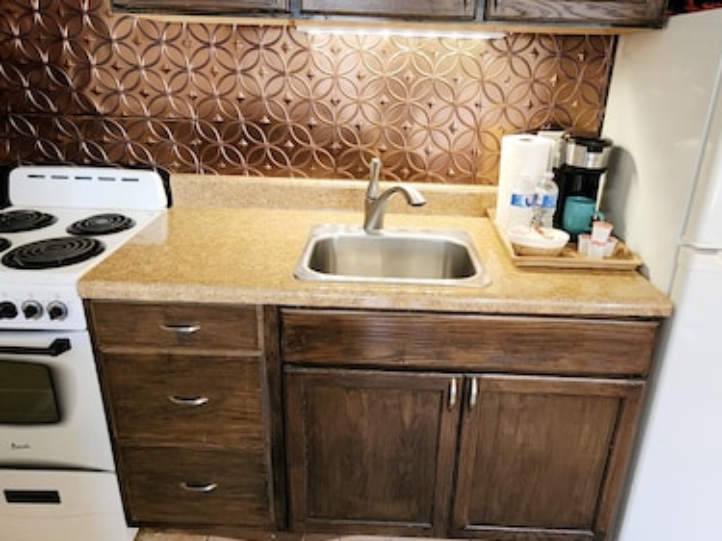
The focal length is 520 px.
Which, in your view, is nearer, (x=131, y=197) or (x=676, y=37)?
(x=676, y=37)

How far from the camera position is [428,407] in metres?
1.43

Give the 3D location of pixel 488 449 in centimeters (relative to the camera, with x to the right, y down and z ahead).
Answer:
(36, 50, 148)

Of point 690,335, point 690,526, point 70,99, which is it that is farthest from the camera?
point 70,99

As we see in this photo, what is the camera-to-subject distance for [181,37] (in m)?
1.74

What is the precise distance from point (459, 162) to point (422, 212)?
224mm

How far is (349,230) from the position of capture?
1.75m

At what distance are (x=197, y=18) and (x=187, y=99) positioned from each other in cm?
45

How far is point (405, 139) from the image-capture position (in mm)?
1837

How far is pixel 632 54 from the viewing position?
153 centimetres

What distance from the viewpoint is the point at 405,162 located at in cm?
187

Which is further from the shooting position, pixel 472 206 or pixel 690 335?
pixel 472 206

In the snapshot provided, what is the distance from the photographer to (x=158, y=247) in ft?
5.06

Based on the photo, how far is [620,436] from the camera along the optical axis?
142 centimetres

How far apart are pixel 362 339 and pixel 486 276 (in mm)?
372

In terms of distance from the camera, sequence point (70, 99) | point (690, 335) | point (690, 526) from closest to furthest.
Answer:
1. point (690, 335)
2. point (690, 526)
3. point (70, 99)

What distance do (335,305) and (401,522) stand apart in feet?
2.48

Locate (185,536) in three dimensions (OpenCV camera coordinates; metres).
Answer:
(-0.57, 0.87, 1.77)

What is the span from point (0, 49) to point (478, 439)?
6.55ft

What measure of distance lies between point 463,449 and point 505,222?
718mm

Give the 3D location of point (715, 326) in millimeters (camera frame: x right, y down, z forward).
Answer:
(864, 134, 1258)

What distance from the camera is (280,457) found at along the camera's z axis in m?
1.53

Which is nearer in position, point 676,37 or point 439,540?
point 676,37
